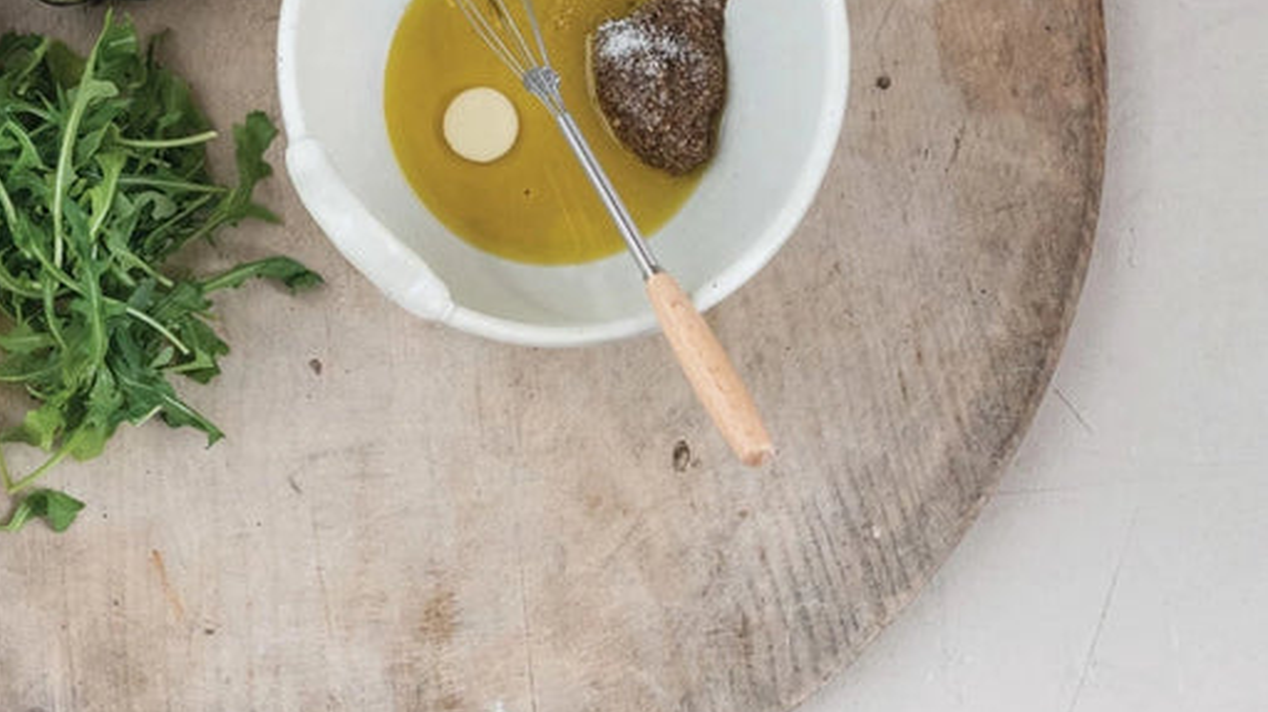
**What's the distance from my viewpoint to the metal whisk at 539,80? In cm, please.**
About 96.8 cm from the camera.

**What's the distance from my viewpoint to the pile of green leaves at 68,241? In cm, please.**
About 93.3 cm from the camera.

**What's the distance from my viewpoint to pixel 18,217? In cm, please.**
About 93.5 cm from the camera.

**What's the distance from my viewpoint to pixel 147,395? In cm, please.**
About 94.6 cm from the camera.

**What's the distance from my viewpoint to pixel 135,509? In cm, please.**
About 97.6 cm from the camera.

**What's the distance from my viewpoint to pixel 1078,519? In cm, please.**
About 105.4 cm from the camera.

